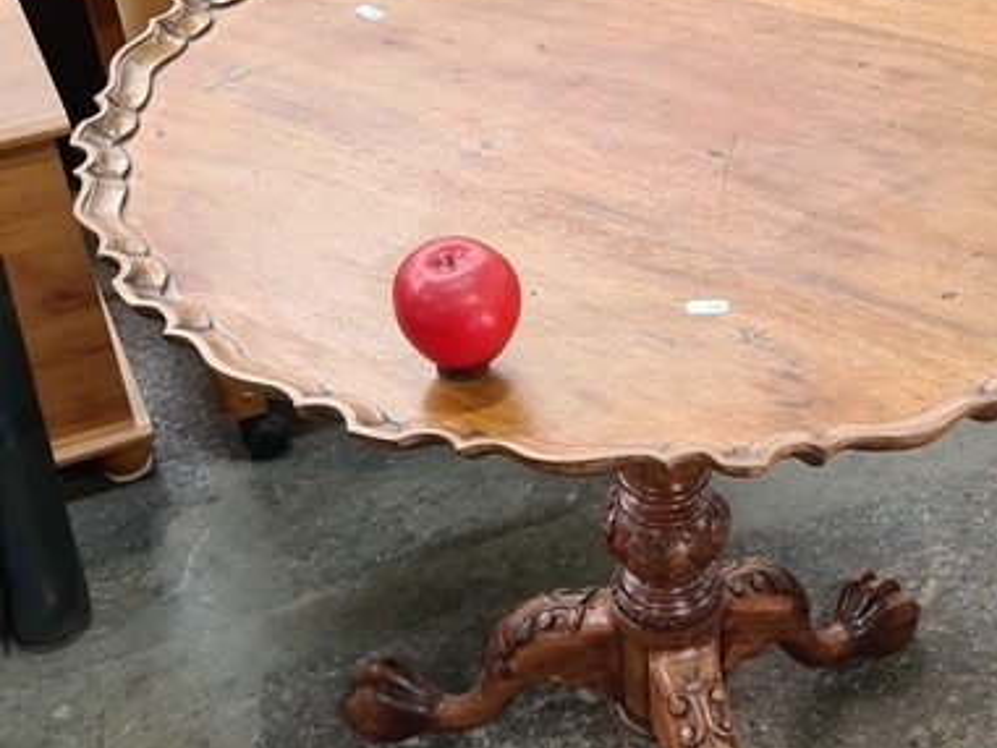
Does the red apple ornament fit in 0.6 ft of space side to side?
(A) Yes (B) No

(A)

